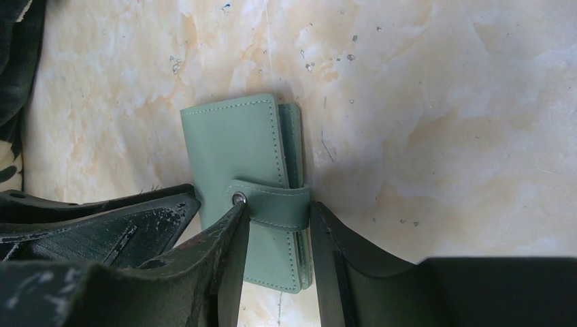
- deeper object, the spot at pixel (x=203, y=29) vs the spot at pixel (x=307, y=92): spot at pixel (x=203, y=29)
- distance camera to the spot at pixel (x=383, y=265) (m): 0.070
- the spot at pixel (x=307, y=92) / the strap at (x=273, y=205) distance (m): 0.057
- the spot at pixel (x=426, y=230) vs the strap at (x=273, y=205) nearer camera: spot at pixel (x=426, y=230)
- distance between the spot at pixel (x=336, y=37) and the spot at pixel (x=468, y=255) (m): 0.105
